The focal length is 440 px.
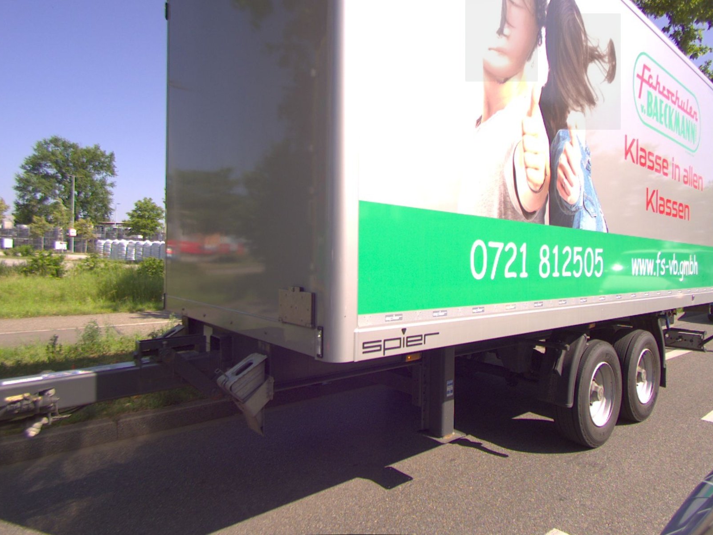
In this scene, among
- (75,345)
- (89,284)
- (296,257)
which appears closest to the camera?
(296,257)

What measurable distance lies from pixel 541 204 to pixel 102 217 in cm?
2038

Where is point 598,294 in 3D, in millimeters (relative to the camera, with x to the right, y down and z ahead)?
(1886, 200, 3429)

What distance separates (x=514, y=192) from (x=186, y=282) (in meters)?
2.56

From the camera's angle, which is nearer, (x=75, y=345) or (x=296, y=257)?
(x=296, y=257)

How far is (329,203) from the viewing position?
6.43 feet

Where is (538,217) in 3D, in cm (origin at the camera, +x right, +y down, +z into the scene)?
(117, -31, 282)

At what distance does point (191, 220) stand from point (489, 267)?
2284 millimetres

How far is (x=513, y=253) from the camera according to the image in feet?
8.69

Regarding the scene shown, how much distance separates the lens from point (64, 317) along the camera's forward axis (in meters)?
9.95

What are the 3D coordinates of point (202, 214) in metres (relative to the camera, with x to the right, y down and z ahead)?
(-1.15, -0.38, 3.30)

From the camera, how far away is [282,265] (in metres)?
2.32

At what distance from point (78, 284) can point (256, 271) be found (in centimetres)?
1136

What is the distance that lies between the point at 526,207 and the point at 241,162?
179 centimetres

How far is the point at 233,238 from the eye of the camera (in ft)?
9.15

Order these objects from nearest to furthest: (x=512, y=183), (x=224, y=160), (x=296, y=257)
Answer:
(x=296, y=257), (x=512, y=183), (x=224, y=160)

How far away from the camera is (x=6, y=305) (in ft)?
33.1

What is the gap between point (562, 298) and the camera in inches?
117

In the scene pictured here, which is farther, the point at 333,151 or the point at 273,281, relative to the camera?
the point at 273,281

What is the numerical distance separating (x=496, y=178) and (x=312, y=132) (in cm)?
112

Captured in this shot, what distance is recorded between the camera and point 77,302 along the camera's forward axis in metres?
11.0

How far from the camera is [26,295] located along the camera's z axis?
426 inches

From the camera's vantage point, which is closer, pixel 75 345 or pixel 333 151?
pixel 333 151
